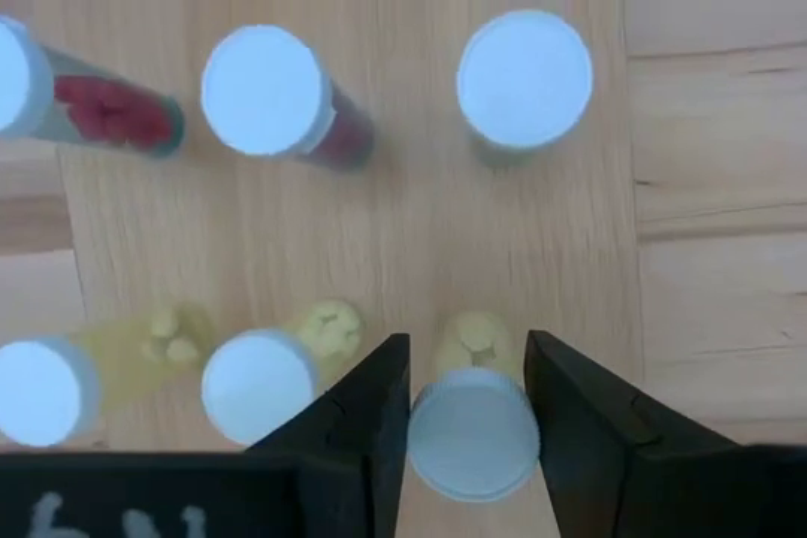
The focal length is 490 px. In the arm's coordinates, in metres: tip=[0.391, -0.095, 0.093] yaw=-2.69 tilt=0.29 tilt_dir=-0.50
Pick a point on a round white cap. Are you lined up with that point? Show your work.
Round white cap: at (474, 431)
Going straight down, the gripper lands at: (463, 354)
Offset right in the image ≈ 0.004 m
Offset up in the image ≈ -0.008 m
Image right, in the arm's axes = (cos(yaw), sin(yaw)) = (cos(-2.69), sin(-2.69)) = (-0.900, -0.436)
Image up, in the arm's axes = (-sin(yaw), cos(yaw)) = (0.436, -0.900)
Move = offset right × image right + offset up × image up = 0.004 × (-0.900, -0.436) + (-0.008) × (0.436, -0.900) = (-0.007, 0.005) m
Target = tip + move = (0.391, -0.095) + (-0.007, 0.005) = (0.384, -0.090) m
Length of the move = √((-0.007)² + 0.005²) = 0.009 m
Lined up (within 0.02 m)? 0.009 < 0.02, so yes
